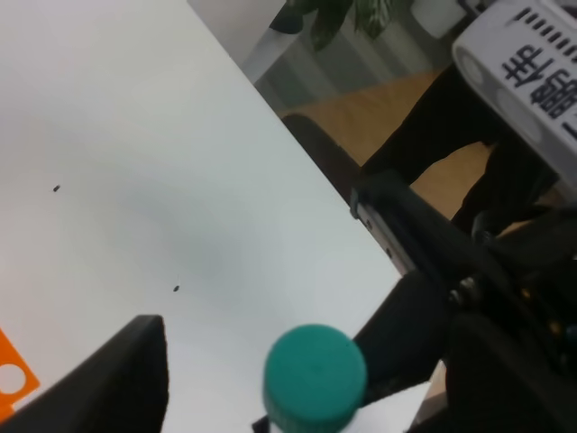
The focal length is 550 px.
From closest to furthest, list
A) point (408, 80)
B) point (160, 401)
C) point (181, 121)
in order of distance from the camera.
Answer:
point (160, 401), point (181, 121), point (408, 80)

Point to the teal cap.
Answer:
(315, 373)

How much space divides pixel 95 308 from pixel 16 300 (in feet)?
0.175

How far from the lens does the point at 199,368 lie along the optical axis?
432 millimetres

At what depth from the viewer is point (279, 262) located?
56.2 cm

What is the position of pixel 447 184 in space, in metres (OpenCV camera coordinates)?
(0.782, -0.179, 2.783)

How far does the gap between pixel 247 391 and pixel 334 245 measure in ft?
0.774

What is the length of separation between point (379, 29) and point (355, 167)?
1.530 feet

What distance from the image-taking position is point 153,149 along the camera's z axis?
534 mm

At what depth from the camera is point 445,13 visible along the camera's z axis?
3.621 meters

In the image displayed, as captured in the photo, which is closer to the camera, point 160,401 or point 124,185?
point 160,401

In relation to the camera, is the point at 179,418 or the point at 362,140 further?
the point at 362,140

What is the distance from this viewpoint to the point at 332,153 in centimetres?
122.9

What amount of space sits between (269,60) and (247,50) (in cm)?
52.9

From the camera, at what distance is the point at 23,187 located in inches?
16.58

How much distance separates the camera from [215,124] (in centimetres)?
62.3

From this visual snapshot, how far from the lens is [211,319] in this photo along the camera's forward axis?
46.5cm

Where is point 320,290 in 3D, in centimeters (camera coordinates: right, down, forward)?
(2.9, 7.6, 57.9)
